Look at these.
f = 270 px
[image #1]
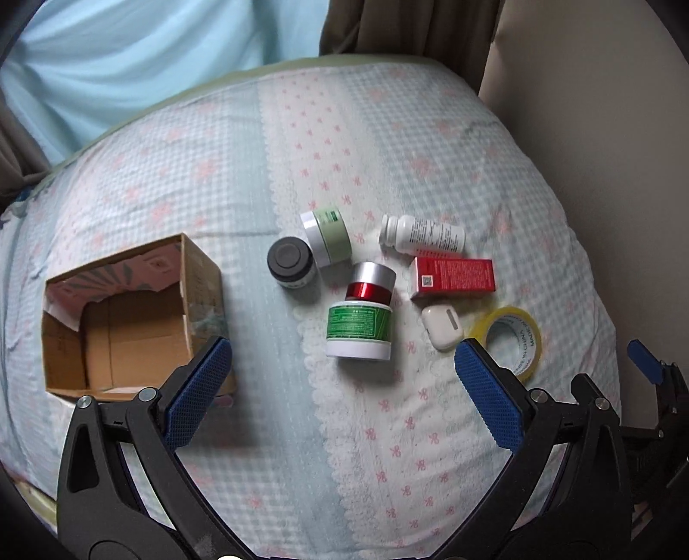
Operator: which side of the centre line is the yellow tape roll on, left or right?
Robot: right
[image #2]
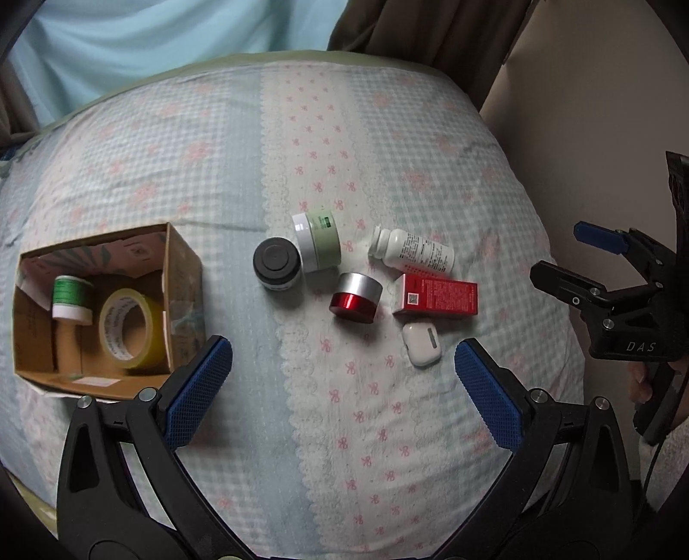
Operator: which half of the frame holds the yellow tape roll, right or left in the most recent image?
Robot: left
